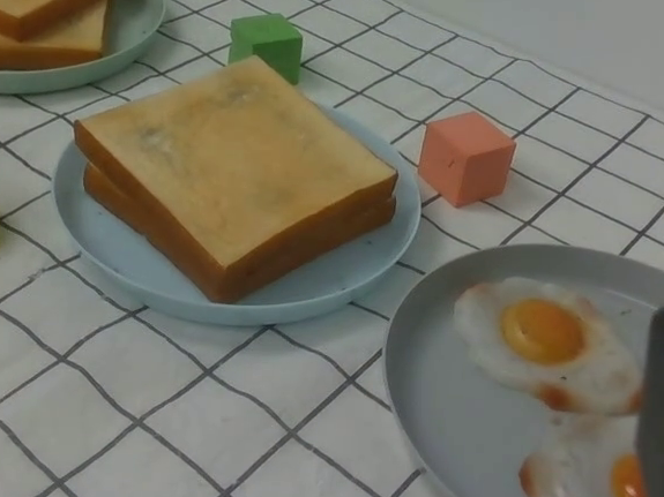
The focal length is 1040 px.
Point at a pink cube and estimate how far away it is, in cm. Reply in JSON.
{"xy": [468, 149], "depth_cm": 55.4}
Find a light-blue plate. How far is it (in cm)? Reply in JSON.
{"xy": [334, 278], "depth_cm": 50.5}
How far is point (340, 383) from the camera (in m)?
0.452
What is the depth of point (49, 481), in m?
0.397
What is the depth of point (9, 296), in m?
0.477
